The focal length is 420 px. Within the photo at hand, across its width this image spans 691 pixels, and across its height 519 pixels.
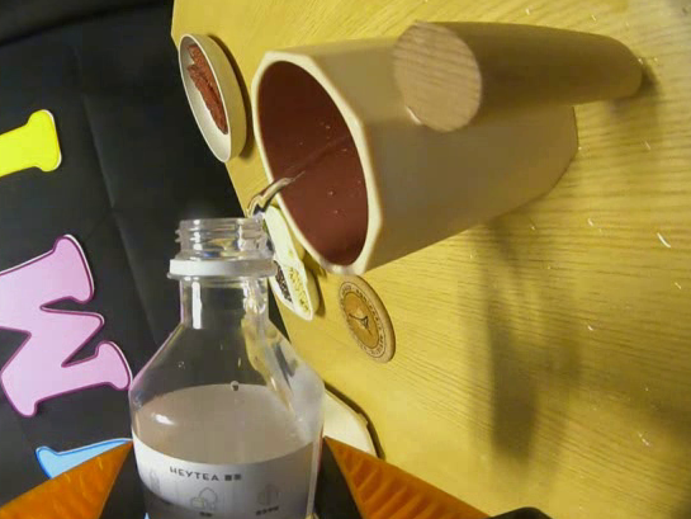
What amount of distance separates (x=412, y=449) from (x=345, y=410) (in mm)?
117

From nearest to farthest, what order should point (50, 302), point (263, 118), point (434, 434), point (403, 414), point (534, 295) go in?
point (263, 118)
point (534, 295)
point (434, 434)
point (403, 414)
point (50, 302)

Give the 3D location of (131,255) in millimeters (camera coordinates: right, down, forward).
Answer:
(-391, -11, 692)

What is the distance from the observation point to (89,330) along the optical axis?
0.651m

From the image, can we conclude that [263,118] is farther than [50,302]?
No

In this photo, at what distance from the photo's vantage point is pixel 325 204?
0.158m

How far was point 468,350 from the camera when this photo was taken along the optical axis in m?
0.262

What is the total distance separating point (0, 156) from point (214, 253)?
86.7cm

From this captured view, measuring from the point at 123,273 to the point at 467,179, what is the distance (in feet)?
2.376

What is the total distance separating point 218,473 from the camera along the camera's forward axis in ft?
0.298

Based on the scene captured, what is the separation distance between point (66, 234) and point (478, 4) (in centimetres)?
78.0

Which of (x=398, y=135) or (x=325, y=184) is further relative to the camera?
(x=325, y=184)

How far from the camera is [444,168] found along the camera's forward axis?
0.102m

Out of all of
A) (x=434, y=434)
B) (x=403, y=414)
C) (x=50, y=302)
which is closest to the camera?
(x=434, y=434)

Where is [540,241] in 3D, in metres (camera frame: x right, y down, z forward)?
(0.094, -0.010, 0.183)

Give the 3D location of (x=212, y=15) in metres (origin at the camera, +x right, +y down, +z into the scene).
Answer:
(-0.159, -0.400, 0.472)

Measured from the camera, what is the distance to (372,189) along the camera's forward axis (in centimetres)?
9.6

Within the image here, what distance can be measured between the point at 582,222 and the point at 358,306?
0.274m

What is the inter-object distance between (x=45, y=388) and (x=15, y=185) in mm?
480

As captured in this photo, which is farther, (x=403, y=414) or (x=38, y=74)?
(x=38, y=74)

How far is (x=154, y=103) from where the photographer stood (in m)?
0.742

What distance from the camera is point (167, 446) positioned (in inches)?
3.65

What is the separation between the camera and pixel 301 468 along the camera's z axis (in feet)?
0.346
